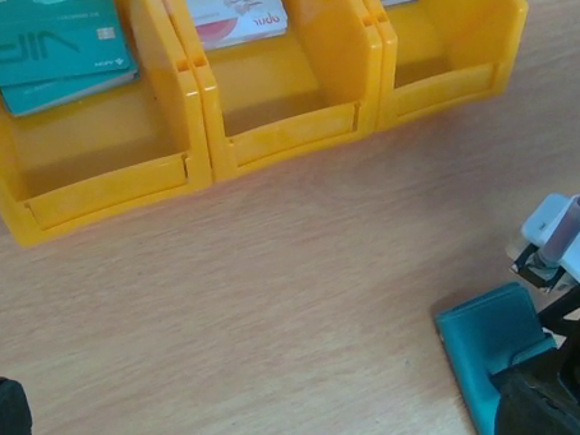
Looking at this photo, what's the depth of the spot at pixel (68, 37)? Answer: approx. 0.320 m
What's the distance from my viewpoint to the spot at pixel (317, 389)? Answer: approx. 0.329 m
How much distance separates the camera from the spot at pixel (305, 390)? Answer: approx. 0.326 m
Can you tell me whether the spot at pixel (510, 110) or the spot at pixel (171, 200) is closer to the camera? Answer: the spot at pixel (171, 200)
